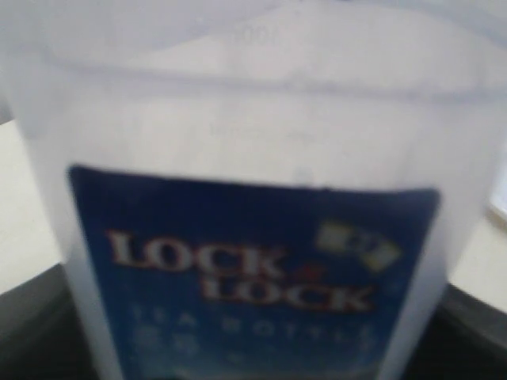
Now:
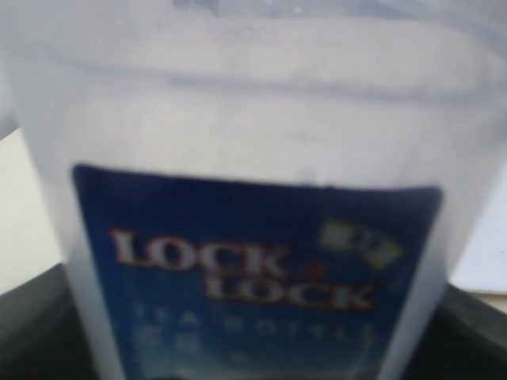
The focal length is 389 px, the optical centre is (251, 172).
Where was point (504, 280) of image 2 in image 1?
out of view
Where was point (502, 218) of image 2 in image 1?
out of view
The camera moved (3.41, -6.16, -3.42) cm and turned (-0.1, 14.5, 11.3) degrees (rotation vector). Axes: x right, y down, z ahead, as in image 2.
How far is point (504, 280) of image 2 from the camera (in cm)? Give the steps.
Match in image 1: out of view, so can't triangulate
Depth ~ 24.4 cm
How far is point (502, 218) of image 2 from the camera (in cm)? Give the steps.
Match in image 1: out of view, so can't triangulate
Depth ~ 27.9 cm
